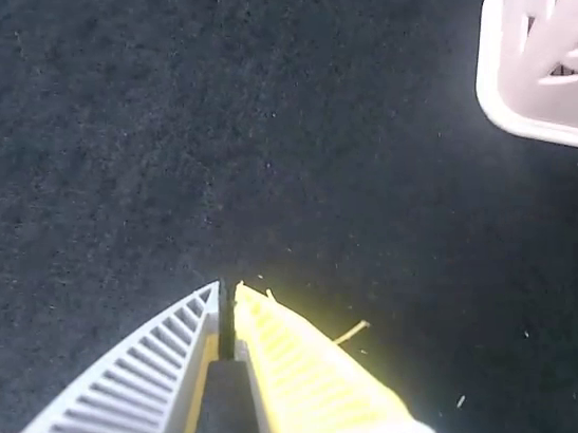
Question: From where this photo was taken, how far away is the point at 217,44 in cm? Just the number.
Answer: 19.9

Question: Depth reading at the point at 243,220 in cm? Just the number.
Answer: 18.2

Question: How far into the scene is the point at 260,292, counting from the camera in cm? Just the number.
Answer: 17.6

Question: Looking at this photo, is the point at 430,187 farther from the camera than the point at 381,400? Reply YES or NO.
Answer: YES

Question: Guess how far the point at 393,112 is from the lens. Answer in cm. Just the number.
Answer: 19.8

